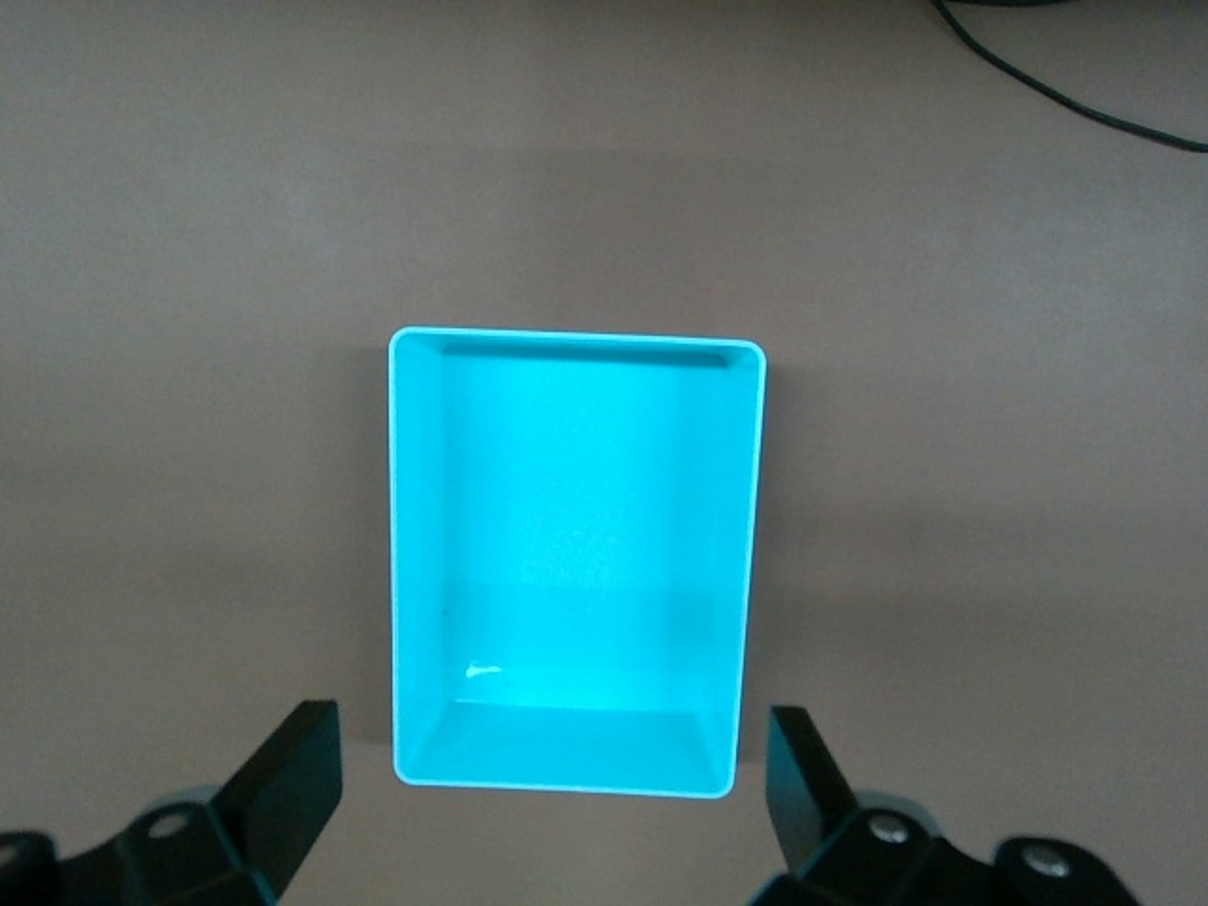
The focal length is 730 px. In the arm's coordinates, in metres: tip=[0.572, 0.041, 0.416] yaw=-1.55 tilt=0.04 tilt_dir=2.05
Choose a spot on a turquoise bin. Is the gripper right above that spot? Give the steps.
Turquoise bin: at (576, 470)
Where the gripper would land: (607, 464)
Error right in the picture: about -0.024 m
Error up in the picture: about -0.004 m
Picture right, in the arm's axes = (cos(yaw), sin(yaw)) = (cos(-1.55), sin(-1.55)) = (0.021, -1.000)
Picture up, in the arm's axes = (-sin(yaw), cos(yaw)) = (1.000, 0.021)
Move = error right * picture right + error up * picture up = -0.024 * (0.021, -1.000) + (-0.004) * (1.000, 0.021) = (-0.005, 0.024) m
Goal = tip + move = (0.572, 0.041) + (-0.005, 0.024) = (0.567, 0.065) m
Distance to move = sqrt((-0.005)^2 + 0.024^2) = 0.025 m
Lined up (within 0.02 m)? 0.025 >= 0.02, so no
